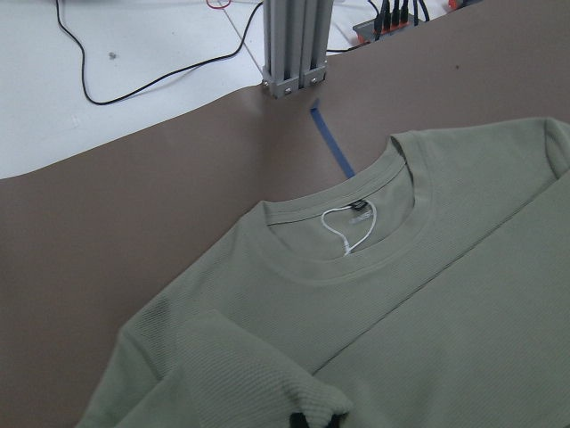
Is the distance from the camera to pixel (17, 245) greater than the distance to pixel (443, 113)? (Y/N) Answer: N
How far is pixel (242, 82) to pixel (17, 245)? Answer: about 37.1 cm
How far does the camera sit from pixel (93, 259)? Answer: about 39.1 cm
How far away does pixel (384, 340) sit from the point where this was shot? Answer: about 35.9 cm
